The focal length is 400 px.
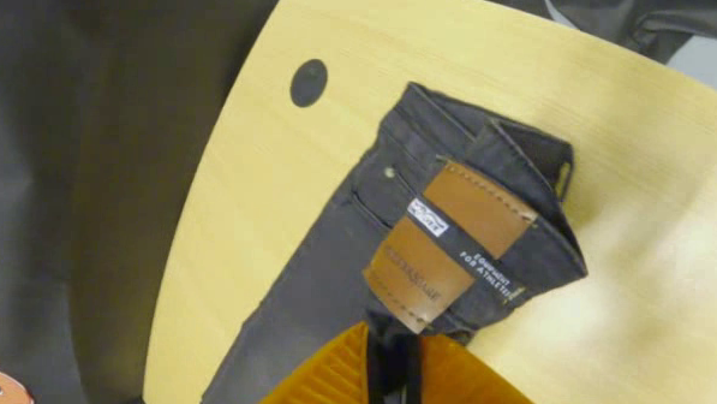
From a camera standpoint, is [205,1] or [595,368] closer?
[595,368]

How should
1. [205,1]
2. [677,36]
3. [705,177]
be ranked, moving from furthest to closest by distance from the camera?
1. [677,36]
2. [205,1]
3. [705,177]

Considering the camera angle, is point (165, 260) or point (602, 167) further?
point (165, 260)

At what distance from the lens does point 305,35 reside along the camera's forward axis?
0.364 m

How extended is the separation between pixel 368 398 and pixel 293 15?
1.371ft

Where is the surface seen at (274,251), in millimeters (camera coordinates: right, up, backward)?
(-81, -55, -362)

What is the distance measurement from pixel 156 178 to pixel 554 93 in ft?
1.553

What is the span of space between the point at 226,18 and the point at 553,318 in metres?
0.459

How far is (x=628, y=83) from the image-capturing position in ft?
0.562

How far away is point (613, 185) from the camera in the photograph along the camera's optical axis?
0.590 ft

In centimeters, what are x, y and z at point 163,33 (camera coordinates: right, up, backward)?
(-22.1, 20.3, -34.8)

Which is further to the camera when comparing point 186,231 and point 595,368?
point 186,231

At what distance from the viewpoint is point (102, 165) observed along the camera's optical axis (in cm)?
40.2

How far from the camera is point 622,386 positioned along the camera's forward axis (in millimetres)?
163

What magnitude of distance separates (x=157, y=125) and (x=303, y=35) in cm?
22.1

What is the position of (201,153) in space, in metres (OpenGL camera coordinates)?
(-0.216, 0.070, -0.490)

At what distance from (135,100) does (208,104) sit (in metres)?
0.100

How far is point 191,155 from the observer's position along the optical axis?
0.482m

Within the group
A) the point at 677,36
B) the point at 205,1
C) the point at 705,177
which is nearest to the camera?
the point at 705,177

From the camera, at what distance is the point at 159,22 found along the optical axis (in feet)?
1.098

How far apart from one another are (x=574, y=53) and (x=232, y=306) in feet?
1.381

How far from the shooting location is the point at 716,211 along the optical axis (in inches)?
5.42

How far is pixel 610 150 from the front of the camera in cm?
18.0
